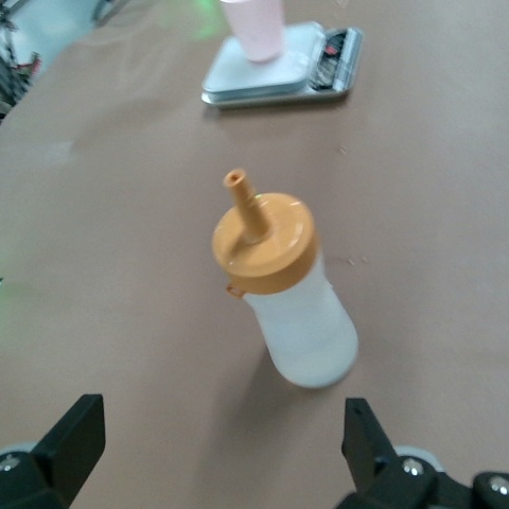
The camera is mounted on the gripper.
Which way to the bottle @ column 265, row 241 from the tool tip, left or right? right
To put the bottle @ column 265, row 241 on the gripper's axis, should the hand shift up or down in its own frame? up
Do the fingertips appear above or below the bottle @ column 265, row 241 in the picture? below
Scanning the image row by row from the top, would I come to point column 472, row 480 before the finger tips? no
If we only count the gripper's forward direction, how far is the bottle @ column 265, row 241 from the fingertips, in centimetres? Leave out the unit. 4.4
